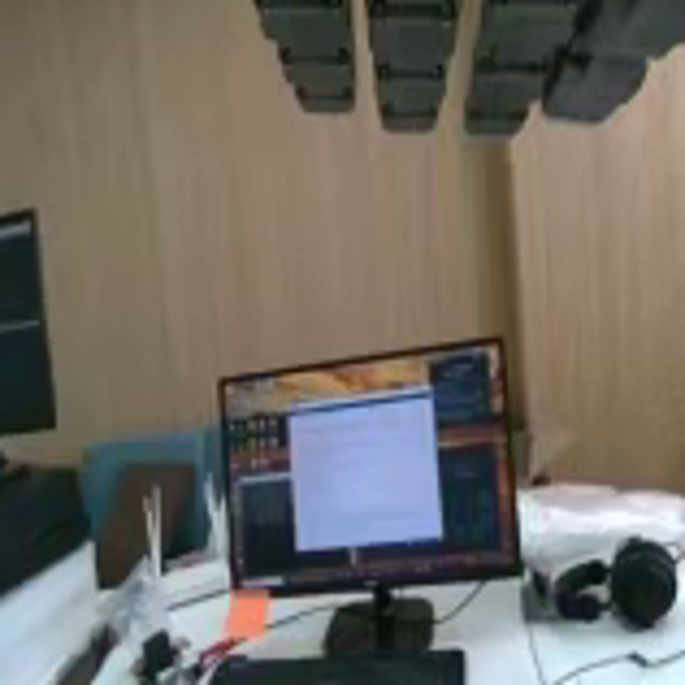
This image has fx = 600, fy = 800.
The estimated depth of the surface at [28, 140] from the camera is 2.85 m.
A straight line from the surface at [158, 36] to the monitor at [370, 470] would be 2.29 m long.
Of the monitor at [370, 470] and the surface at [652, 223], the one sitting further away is the surface at [652, 223].
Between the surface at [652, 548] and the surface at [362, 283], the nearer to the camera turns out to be the surface at [652, 548].
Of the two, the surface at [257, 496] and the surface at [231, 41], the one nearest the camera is the surface at [257, 496].
